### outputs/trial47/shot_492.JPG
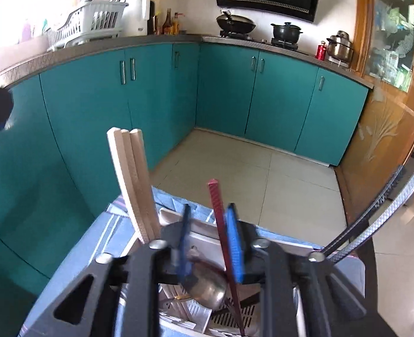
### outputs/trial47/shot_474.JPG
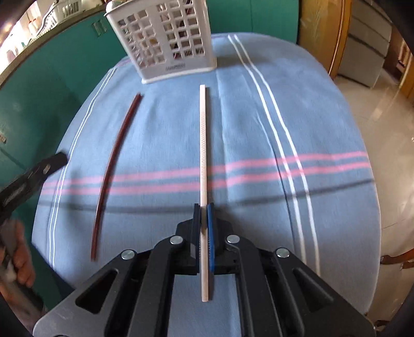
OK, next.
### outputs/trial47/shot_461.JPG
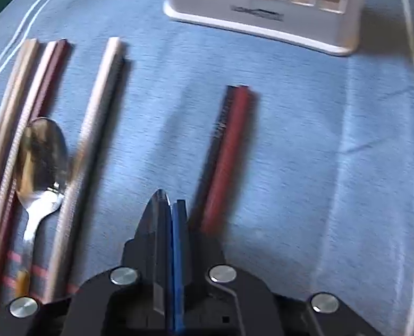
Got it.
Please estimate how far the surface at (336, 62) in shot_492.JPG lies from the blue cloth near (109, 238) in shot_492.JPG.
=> 1840mm
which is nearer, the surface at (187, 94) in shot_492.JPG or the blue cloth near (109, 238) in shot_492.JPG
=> The blue cloth near (109, 238) in shot_492.JPG
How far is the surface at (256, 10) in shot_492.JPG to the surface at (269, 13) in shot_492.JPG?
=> 120mm
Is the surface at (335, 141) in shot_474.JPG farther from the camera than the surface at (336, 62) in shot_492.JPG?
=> No
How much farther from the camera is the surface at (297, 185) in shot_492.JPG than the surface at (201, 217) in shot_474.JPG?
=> 1003mm
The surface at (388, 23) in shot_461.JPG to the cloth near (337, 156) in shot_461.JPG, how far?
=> 115mm
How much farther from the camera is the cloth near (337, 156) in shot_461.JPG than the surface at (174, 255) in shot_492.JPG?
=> 86mm
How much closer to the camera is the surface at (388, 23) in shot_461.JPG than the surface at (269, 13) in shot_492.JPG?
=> 922mm
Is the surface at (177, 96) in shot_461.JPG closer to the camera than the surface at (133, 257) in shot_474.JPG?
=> No
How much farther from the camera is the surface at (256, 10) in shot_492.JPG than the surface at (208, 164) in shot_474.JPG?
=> 981mm
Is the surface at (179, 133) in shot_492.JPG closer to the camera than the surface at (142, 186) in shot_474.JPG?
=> No
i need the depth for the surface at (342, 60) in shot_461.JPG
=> 185mm
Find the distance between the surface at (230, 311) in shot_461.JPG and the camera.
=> 77mm
